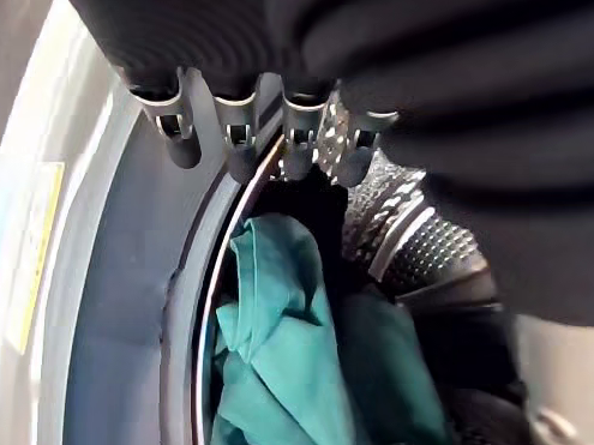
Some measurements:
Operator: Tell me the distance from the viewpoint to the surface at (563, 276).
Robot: 69 millimeters.
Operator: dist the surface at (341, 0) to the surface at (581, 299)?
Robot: 75 millimeters.
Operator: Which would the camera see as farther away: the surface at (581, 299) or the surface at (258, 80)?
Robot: The surface at (258, 80).
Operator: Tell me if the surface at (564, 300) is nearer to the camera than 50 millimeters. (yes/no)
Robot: No.
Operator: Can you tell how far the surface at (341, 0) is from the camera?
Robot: 56 millimeters.
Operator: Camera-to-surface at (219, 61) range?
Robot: 81 millimeters.
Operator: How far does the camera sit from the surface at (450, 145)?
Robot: 66 millimeters.
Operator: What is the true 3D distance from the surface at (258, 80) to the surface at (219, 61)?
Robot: 41 millimeters.
